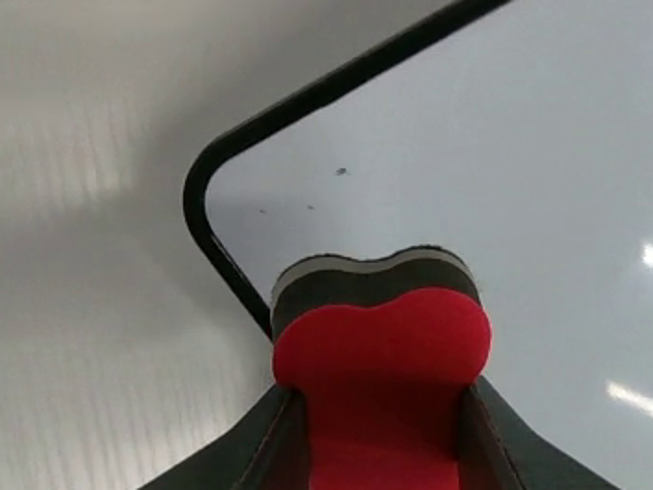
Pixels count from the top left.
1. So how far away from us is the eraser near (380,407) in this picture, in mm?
~135 mm.
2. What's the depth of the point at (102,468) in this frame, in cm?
~21.2 cm.
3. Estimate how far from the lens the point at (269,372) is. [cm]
~23.4 cm.
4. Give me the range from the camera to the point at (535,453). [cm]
~9.8 cm.
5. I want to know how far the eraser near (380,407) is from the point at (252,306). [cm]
~9.5 cm.
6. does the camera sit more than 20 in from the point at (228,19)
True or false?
False.
